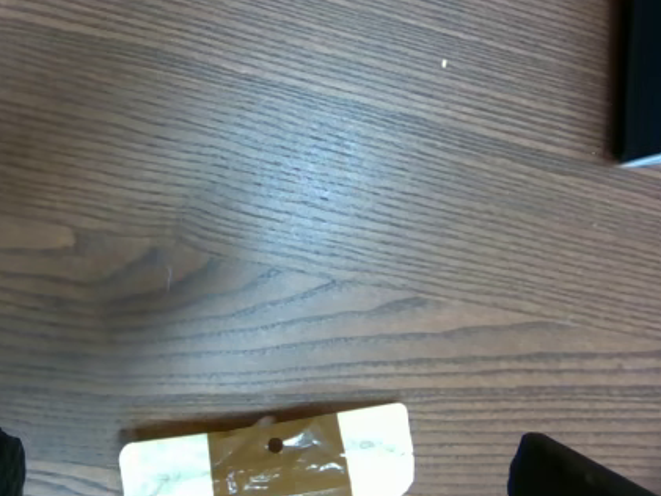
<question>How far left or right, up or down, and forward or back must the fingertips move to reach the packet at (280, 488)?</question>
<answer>Right: 0.4 in, down: 5.9 in and forward: 4.8 in.</answer>
